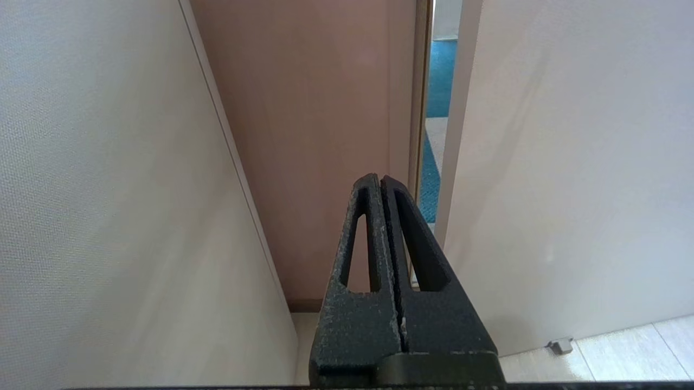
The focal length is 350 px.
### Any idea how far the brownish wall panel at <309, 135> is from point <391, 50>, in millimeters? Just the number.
214

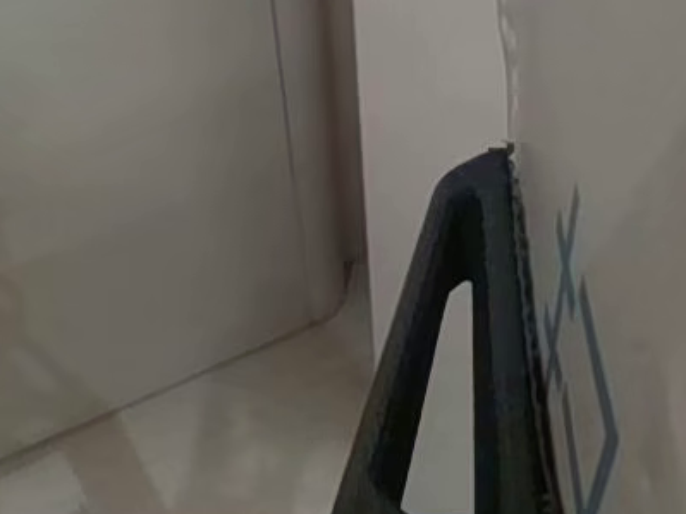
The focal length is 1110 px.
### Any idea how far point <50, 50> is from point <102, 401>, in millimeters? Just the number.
402

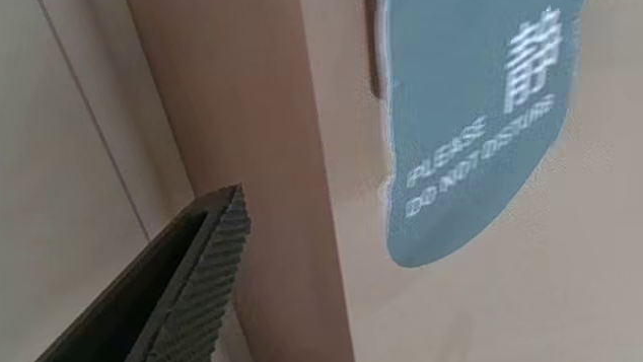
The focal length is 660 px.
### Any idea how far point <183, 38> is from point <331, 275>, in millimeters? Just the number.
322

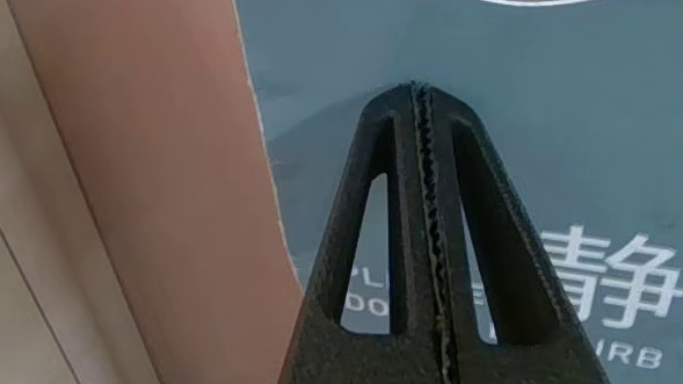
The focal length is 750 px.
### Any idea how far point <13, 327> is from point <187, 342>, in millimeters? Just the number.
190

